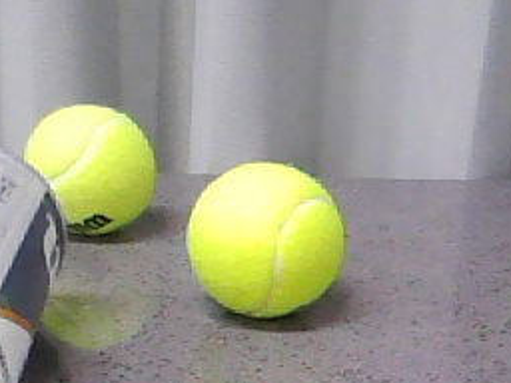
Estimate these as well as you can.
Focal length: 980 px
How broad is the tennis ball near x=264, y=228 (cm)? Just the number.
6.6
